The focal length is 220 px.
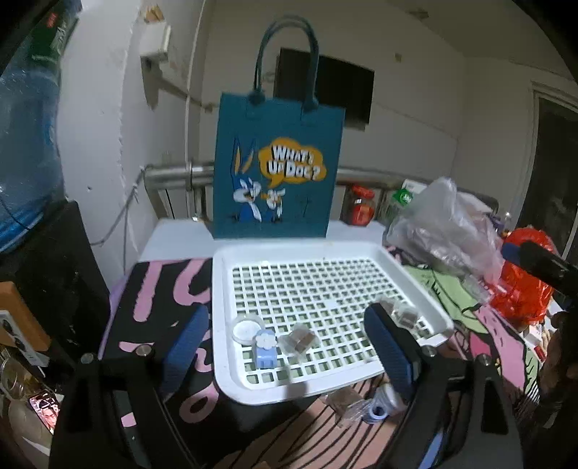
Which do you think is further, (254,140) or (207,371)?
(254,140)

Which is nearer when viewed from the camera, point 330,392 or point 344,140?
point 330,392

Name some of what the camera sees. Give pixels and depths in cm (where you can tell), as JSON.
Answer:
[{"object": "round clear lid", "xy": [246, 327]}, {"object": "white plastic grid tray", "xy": [325, 253], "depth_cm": 40.3}, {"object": "teal cartoon tote bag", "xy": [276, 170], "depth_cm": 43.4}]

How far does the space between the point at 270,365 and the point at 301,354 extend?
4.2 cm

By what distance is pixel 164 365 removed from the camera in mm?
63

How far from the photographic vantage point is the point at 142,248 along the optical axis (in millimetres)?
413

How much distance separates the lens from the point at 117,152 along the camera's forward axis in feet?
0.933

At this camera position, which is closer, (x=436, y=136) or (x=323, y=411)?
(x=323, y=411)

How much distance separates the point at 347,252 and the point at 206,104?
1.405 meters

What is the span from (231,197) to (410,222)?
1.362 feet

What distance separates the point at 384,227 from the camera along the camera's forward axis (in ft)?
2.009

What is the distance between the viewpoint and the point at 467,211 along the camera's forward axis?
38.6cm

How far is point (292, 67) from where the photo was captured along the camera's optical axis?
3.780ft

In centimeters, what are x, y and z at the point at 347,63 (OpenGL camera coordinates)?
(44.9, 132.1, -117.8)

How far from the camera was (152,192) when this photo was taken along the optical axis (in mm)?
494

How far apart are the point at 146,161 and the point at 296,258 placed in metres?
0.411

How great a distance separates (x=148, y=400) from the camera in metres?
0.044

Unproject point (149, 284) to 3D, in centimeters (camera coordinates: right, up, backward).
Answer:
(-21.6, -6.4, -29.8)
